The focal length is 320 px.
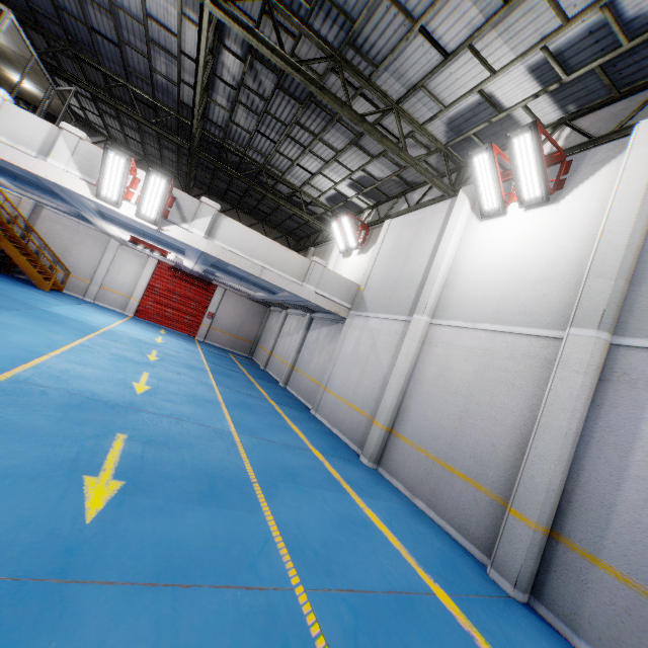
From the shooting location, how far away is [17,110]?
8250mm

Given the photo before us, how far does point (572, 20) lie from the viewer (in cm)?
557

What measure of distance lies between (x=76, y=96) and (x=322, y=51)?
566 inches

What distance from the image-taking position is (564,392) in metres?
5.05

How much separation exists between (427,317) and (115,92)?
15.8m

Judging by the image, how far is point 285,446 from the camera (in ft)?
23.8

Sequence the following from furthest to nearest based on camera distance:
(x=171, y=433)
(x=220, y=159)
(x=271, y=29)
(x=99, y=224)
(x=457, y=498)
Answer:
(x=220, y=159) → (x=99, y=224) → (x=271, y=29) → (x=457, y=498) → (x=171, y=433)

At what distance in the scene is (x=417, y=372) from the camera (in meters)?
8.24

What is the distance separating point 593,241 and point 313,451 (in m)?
7.02

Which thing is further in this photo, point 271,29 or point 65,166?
point 65,166

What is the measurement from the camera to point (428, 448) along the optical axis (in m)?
7.09

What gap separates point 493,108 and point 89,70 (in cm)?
1507

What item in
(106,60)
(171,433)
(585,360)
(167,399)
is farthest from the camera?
(106,60)

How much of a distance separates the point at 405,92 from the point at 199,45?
5154 millimetres

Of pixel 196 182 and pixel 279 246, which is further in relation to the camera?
pixel 196 182

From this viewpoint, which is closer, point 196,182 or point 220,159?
point 220,159

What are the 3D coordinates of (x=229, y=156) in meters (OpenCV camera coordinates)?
(-4.46, -7.90, 15.28)

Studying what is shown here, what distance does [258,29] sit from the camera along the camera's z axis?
8.08m

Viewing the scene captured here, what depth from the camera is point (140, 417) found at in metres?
5.72

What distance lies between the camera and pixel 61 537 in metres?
2.73

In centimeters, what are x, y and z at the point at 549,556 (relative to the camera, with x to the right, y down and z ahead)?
(323, 333, 464)

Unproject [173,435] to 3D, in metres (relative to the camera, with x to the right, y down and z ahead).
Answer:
(-2.56, 1.91, 5.52)

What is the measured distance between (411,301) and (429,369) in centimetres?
240
